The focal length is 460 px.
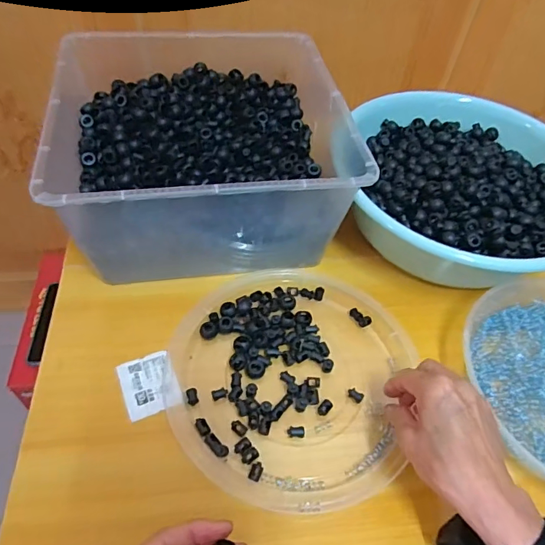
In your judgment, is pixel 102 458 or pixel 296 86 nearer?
pixel 102 458

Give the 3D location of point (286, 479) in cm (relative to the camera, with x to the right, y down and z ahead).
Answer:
(1.2, 17.1, 38.3)

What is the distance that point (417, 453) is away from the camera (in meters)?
0.332

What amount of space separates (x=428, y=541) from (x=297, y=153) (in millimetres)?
419

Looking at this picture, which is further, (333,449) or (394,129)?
(394,129)

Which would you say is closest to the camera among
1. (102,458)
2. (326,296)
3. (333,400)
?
(102,458)

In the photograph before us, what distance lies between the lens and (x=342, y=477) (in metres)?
0.388

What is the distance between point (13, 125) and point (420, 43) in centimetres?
60.4

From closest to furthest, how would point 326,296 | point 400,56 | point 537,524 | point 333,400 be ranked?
1. point 537,524
2. point 333,400
3. point 326,296
4. point 400,56

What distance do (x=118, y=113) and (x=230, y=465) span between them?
400 millimetres

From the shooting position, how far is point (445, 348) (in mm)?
473

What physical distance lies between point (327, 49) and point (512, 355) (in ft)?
1.612

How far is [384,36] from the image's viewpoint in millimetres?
666

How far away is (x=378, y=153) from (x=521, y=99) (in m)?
0.332

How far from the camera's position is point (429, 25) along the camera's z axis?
647 millimetres

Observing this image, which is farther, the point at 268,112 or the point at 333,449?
the point at 268,112

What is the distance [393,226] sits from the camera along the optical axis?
46.1 centimetres

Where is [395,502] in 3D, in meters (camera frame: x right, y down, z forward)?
(0.101, 0.189, 0.380)

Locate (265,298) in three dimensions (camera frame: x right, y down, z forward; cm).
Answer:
(-0.7, 2.7, 48.9)

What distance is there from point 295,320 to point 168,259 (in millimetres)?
141

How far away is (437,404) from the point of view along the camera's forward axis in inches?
13.34

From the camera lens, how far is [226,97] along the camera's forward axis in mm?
600

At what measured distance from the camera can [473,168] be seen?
20.49 inches
